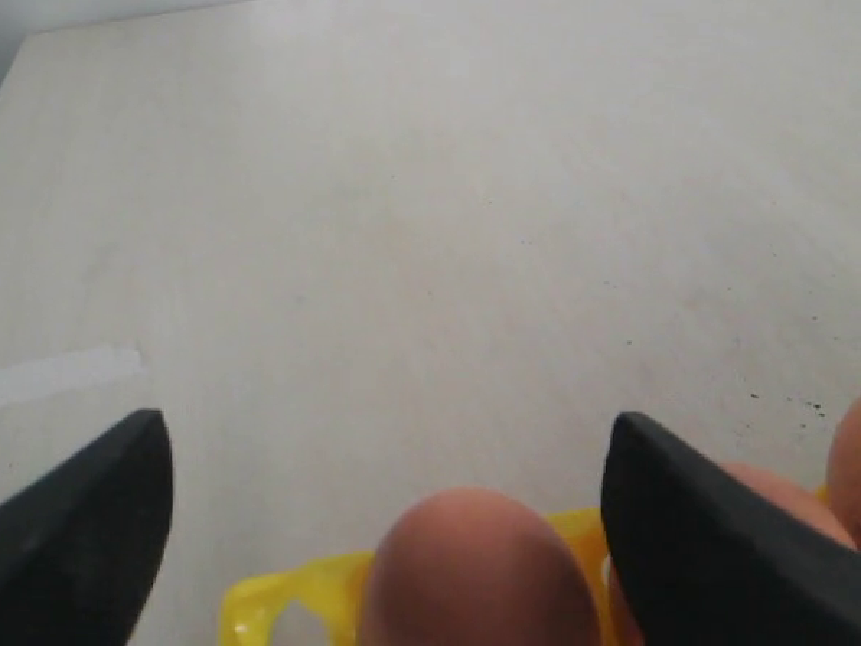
How far into the scene is the yellow tray at 263,610, counting from the camera? Answer in centimetres. No need to be exact. Number only.
15
In 3D, how far are the fingertips from the brown egg at 465,567? Answer in centimetres. No need to be exact. Number only.
2
Is the yellow tray at 263,610 on the left or right of the gripper as seen in the photo?
left
